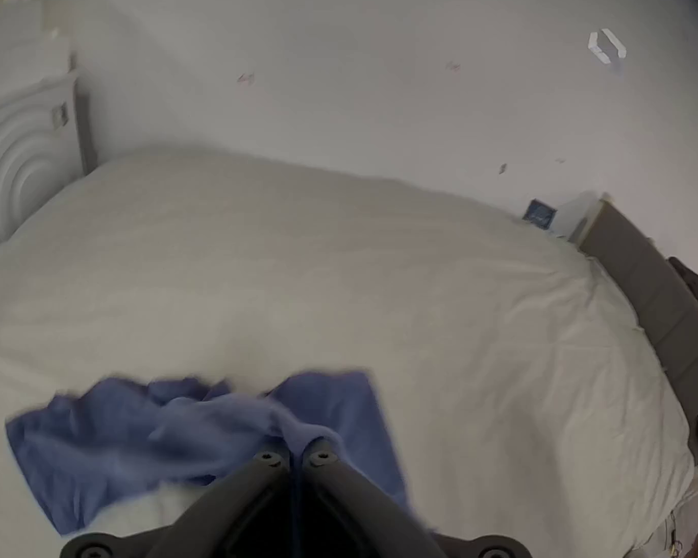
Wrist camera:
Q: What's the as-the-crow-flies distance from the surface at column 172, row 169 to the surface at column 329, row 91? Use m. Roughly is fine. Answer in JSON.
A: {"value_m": 0.55}
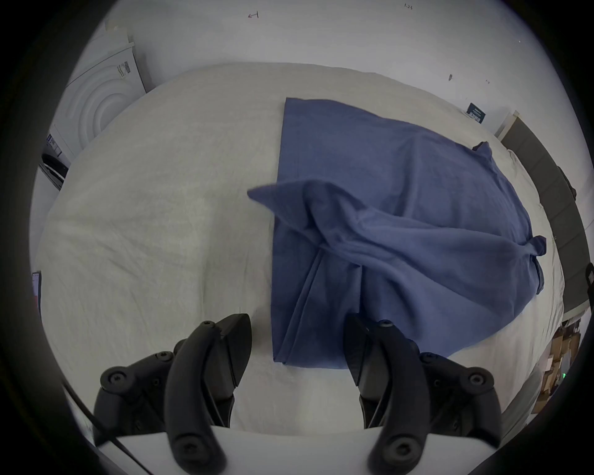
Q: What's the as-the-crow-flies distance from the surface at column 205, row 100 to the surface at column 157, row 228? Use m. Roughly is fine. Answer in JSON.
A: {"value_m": 0.29}
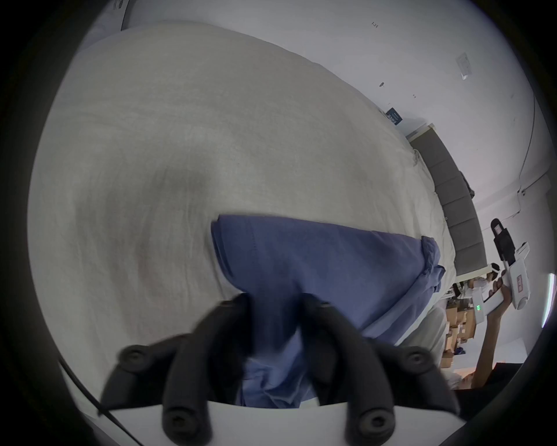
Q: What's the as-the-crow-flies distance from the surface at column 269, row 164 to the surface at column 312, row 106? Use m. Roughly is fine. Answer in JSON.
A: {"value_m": 0.20}
